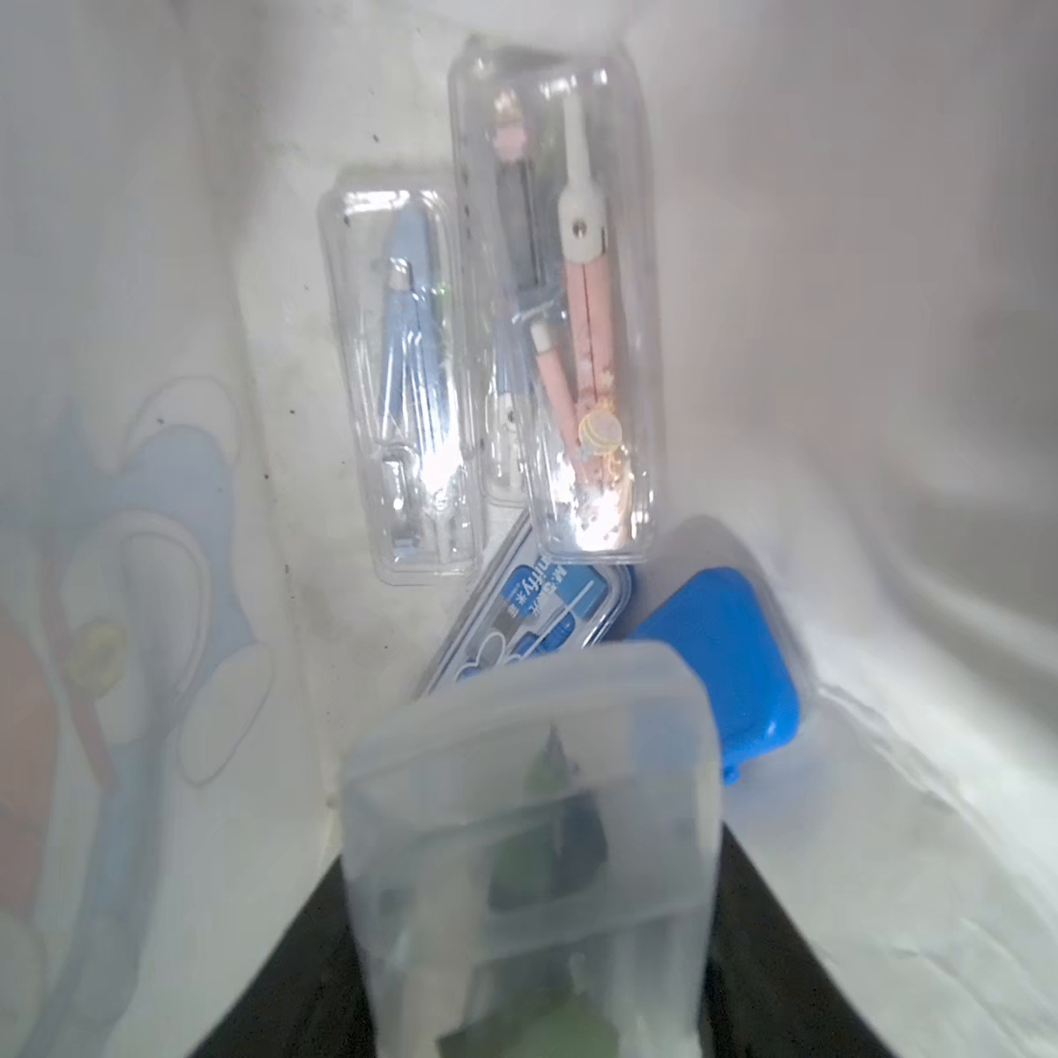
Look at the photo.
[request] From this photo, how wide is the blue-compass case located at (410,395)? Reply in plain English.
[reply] The blue-compass case located at (410,395) is approximately 3.9 centimeters in width.
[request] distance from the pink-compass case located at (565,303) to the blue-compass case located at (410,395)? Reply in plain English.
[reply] The pink-compass case located at (565,303) and the blue-compass case located at (410,395) sit about 6.3 centimeters from each other.
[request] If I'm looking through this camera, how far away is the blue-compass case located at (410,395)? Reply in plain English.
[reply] Relative to the camera, the blue-compass case located at (410,395) sits at a depth of 20.7 centimeters.
